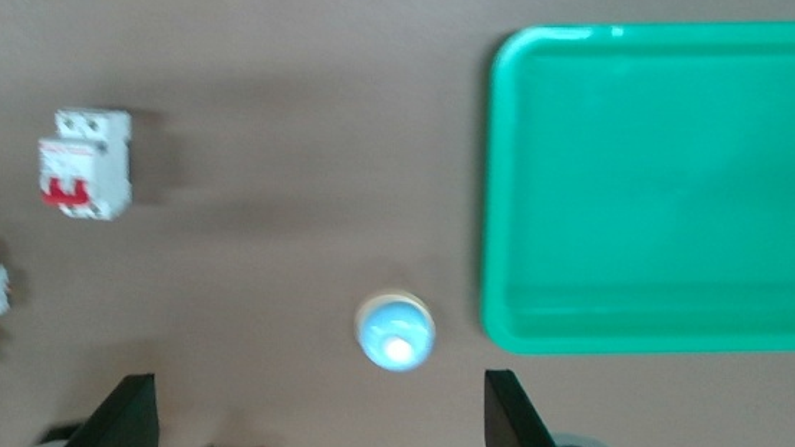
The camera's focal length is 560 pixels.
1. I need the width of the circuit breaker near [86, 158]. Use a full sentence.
To fit around the circuit breaker near [86, 158], the fingers should spread 6.4 cm.
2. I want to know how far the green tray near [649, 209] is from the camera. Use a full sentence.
The depth of the green tray near [649, 209] is 45.8 cm.
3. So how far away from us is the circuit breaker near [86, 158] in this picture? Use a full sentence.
In this image, the depth of the circuit breaker near [86, 158] is roughly 38.4 cm.
